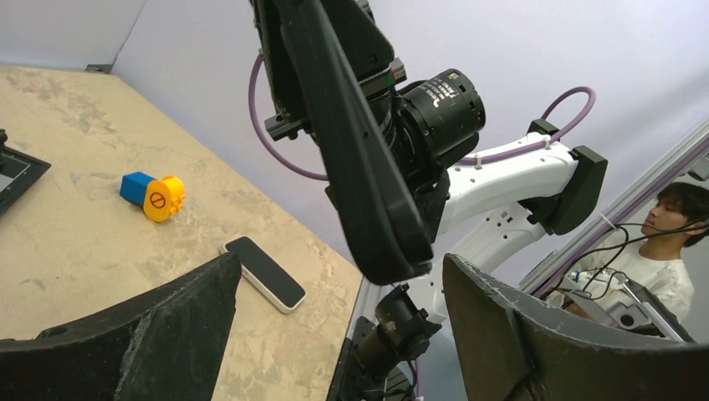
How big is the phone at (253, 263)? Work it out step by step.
Real size ≈ 15.0 cm
Edge pixels: (230, 241), (297, 305)
Size in the image = √((297 − 230)² + (305 − 241)²) = 93 px
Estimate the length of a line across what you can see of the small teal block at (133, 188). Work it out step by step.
Real size ≈ 4.4 cm
Edge pixels: (128, 200), (141, 172)
Size in the image = √((141 − 128)² + (200 − 172)²) = 31 px
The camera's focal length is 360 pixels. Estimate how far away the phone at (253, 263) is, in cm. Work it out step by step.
Depth = focal length × real size ÷ size in the image = 360 × 15.0 ÷ 93 = 58.1 cm
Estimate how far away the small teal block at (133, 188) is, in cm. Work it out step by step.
Depth = focal length × real size ÷ size in the image = 360 × 4.4 ÷ 31 = 51.1 cm
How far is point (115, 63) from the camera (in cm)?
80.4
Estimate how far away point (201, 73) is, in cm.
78.2
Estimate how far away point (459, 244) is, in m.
0.50
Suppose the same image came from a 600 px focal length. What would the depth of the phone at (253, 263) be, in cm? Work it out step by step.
Depth = focal length × real size ÷ size in the image = 600 × 15.0 ÷ 93 = 96.8 cm
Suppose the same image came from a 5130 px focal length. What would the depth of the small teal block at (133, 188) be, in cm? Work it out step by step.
Depth = focal length × real size ÷ size in the image = 5130 × 4.4 ÷ 31 = 728.1 cm
